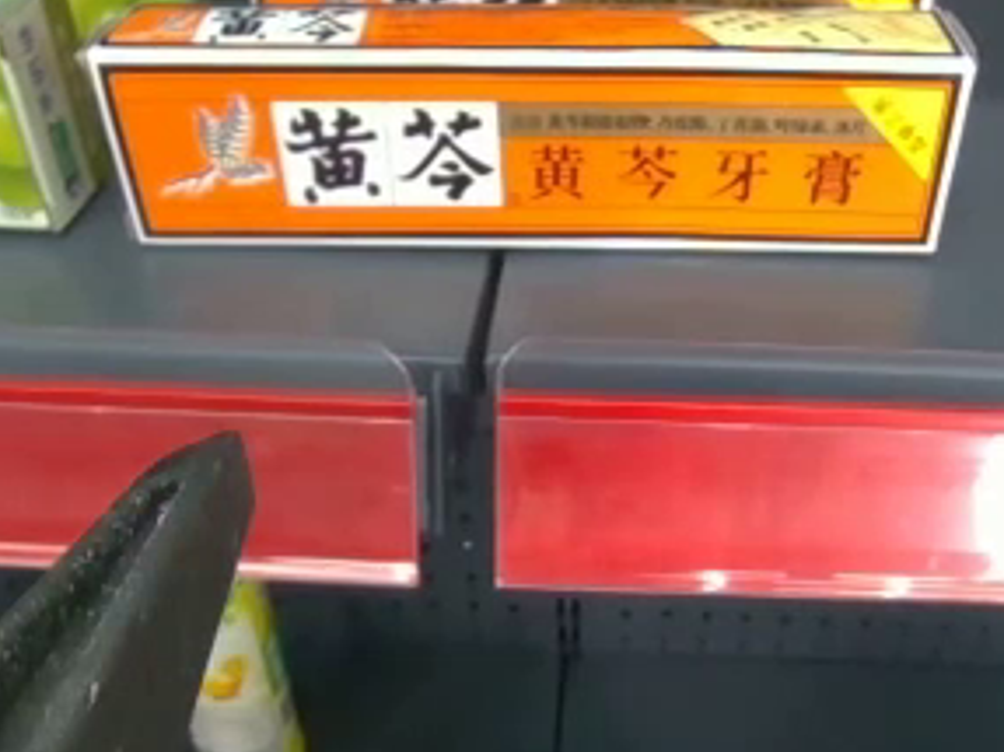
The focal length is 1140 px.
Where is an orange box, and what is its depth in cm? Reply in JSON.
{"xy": [540, 127], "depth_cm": 25.3}
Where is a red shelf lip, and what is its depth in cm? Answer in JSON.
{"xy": [669, 494], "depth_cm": 24.2}
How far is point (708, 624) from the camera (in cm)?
73.2
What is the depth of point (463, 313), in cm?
25.1
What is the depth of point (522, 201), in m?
0.265
